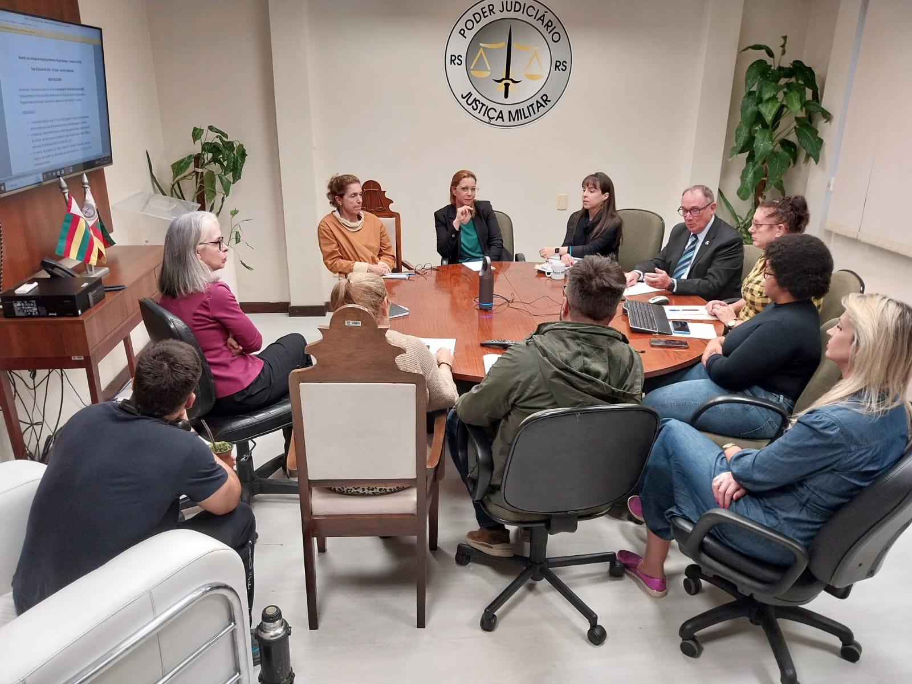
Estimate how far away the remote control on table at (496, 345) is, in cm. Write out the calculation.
Endpoints: (479, 343), (518, 343)
Actual span ≈ 16.1 cm
Span in the image = 518 - 479 = 39 px
Focal length ≈ 660 px
Distance = focal length · actual span / span in the image = 660 · 16.1 / 39 = 272.5 cm
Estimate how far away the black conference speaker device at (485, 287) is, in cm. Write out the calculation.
Endpoints: (487, 256), (485, 311)
Actual span ≈ 26.4 cm
Span in the image = √((487 - 485)² + (311 - 256)²) = 55 px
Distance = focal length · actual span / span in the image = 660 · 26.4 / 55 = 316.8 cm
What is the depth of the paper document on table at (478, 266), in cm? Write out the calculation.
Endpoints: (460, 263), (495, 268)
Actual span ≈ 22.2 cm
Span in the image = √((495 - 460)² + (268 - 263)²) = 35 px
Distance = focal length · actual span / span in the image = 660 · 22.2 / 35 = 418.6 cm
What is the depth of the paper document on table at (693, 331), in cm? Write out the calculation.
Endpoints: (671, 328), (716, 332)
Actual span ≈ 20.5 cm
Span in the image = √((716 - 671)² + (332 - 328)²) = 45 px
Distance = focal length · actual span / span in the image = 660 · 20.5 / 45 = 300.7 cm
